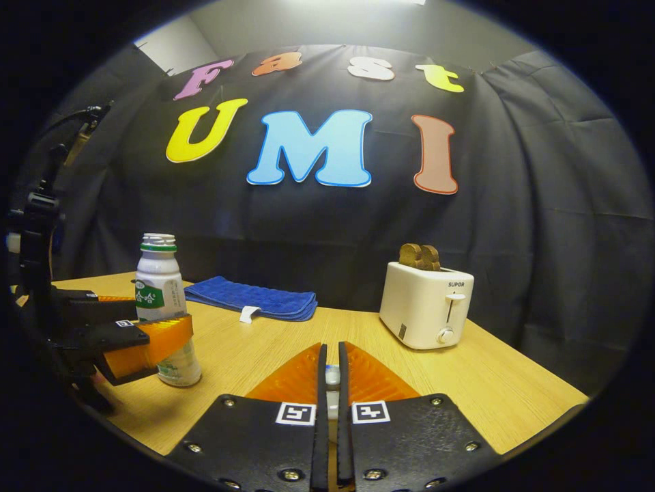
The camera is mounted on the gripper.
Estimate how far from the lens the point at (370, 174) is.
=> Approximately 67.6 cm.
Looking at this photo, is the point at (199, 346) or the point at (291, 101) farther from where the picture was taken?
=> The point at (291, 101).
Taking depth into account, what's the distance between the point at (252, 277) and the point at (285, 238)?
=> Approximately 19.8 cm.
